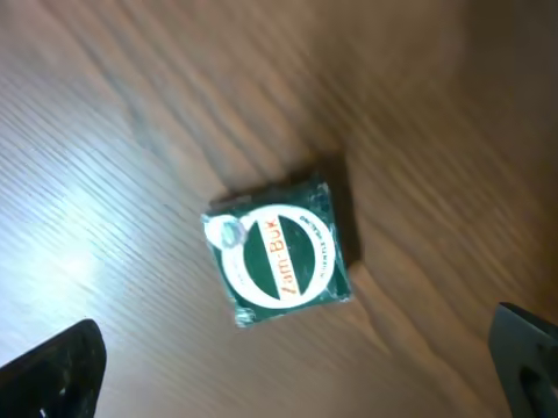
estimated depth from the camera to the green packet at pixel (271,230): 181 mm.
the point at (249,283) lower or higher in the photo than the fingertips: Higher.
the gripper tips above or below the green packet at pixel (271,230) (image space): Below.
